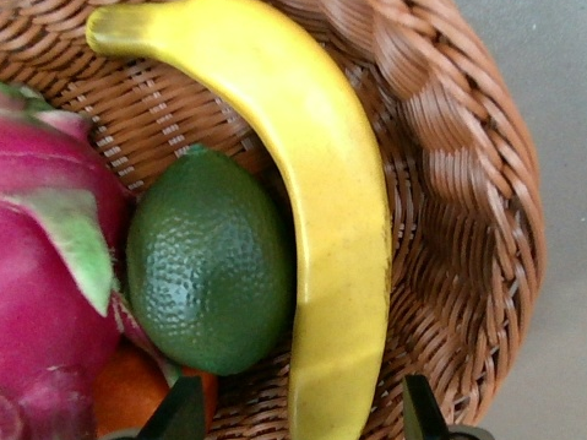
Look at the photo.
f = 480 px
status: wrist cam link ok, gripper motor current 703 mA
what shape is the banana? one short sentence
It's long and curved, like an arc.
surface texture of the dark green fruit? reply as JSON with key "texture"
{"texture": "bumpy"}
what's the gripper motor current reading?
703 mA
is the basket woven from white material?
no, it's brown
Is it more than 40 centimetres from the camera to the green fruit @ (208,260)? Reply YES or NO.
NO.
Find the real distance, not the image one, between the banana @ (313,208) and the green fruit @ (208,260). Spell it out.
Four centimetres.
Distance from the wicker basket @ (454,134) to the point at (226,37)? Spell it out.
Eight centimetres.
